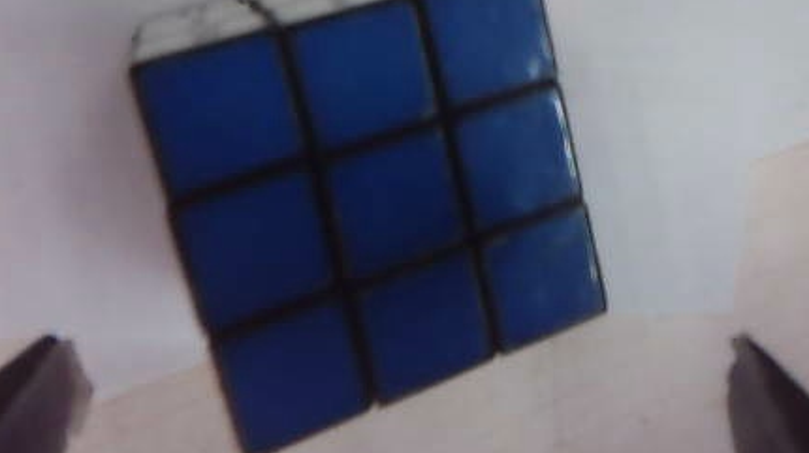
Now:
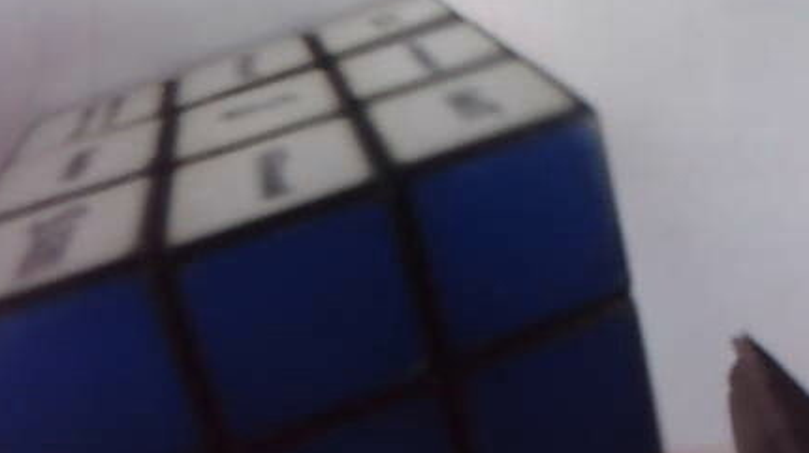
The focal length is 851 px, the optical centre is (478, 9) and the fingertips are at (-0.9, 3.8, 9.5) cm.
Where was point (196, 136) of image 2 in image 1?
[277, 0]
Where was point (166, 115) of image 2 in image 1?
[248, 2]
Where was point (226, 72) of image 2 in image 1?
out of view
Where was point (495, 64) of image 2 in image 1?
out of view
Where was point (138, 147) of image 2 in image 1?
[235, 13]
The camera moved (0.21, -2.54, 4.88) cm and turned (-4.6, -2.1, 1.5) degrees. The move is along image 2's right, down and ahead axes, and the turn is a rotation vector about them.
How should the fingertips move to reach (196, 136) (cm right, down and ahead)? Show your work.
In image 1: (277, 0)
Lens distortion: small
With the camera's turn undone = (277, 0) rotated by (4.6, 2.1, -1.5) degrees = (308, -63)
Disparity in y = -63 - 136 = -199 px
Pixels from centre = -63 - 9 = -72 px
Depth = (focal length * move down - pixels from centre * move ahead) / disparity = (851 * (-2.54) - (-72) * 4.88) / (-199) = (-2161.54 - (-351.36)) / (-199) = -1810.18 / (-199) = 9.1 cm
Right of the camera = (x - centre x) * depth / focal length = (196 - 478) * 9.1 / 851 = -3.0 cm
Down from the camera = (y - centre y) * depth / focal length = (136 - 9) * 9.1 / 851 = 1.4 cm
Offset = (right, down, depth) - fingertips = (-3.0, 1.4, 9.1) - (-0.9, 3.8, 9.5) = (-2.1, -2.4, -0.4) cm
Would the fingertips close on that exact spot? no
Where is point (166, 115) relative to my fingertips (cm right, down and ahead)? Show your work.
In image 1: (248, 2)
Lens distortion: small
With the camera's turn undone = (248, 2) rotated by (4.6, 2.1, -1.5) degrees = (279, -61)
Disparity in y = -61 - 115 = -176 px
Pixels from centre = -61 - 9 = -70 px
Depth = (focal length * move down - pixels from centre * move ahead) / disparity = (851 * (-2.54) - (-70) * 4.88) / (-176) = (-2161.54 - (-341.6)) / (-176) = -1819.94 / (-176) = 10.3 cm
Right of the camera = (x - centre x) * depth / focal length = (166 - 478) * 10.3 / 851 = -3.8 cm
Down from the camera = (y - centre y) * depth / focal length = (115 - 9) * 10.3 / 851 = 1.3 cm
Offset = (right, down, depth) - fingertips = (-3.8, 1.3, 10.3) - (-0.9, 3.8, 9.5) = (-2.9, -2.5, 0.8) cm
Would the fingertips close on that exact spot? no
